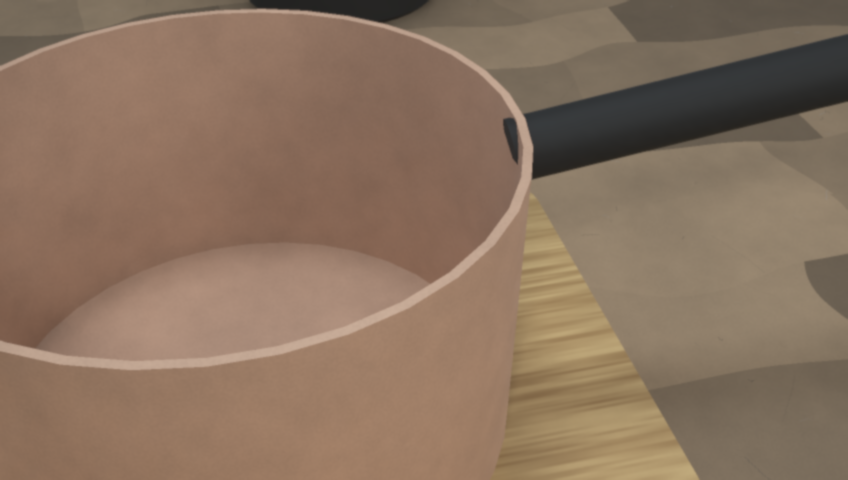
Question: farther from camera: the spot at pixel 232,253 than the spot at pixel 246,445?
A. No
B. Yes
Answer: B

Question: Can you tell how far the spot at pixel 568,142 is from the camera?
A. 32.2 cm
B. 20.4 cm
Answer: A

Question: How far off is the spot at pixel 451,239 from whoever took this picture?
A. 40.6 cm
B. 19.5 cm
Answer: A

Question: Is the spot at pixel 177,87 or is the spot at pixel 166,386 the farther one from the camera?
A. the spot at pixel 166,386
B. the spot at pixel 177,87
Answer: B

